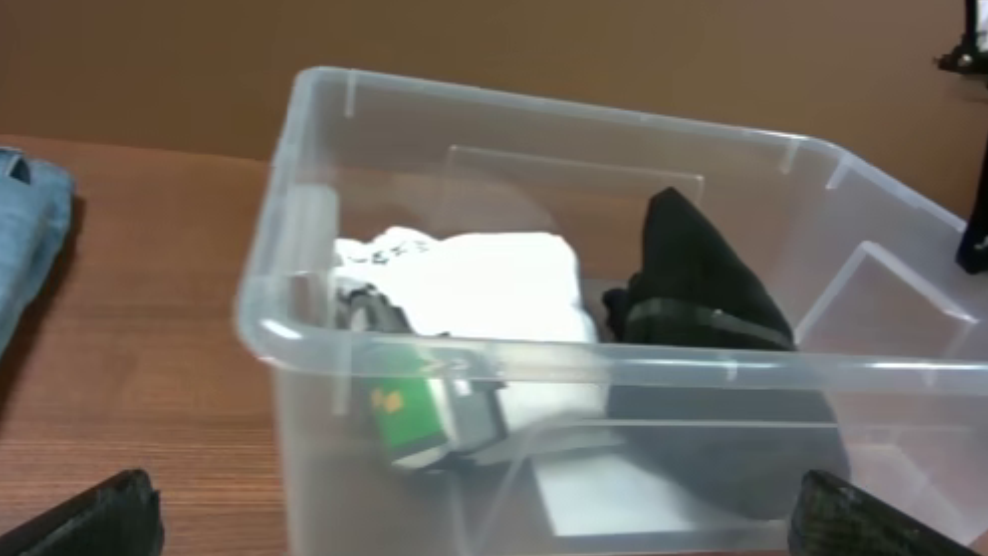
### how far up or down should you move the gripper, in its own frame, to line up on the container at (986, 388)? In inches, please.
down: 2.5

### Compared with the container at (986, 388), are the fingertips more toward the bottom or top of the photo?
bottom

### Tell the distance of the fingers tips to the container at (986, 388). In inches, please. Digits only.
8.7

